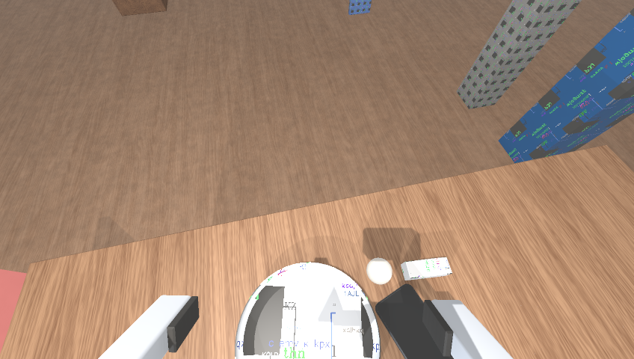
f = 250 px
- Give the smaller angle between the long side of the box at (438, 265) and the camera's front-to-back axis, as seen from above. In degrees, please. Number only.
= 84
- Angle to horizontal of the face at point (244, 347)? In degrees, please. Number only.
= 42
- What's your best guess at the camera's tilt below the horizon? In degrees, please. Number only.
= 61
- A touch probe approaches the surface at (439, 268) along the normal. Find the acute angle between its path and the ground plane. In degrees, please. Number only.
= 90
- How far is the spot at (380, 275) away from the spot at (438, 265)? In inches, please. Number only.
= 3.9
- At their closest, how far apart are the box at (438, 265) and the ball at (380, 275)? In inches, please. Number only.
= 0.9
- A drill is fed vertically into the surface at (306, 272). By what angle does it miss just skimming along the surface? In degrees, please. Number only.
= 52
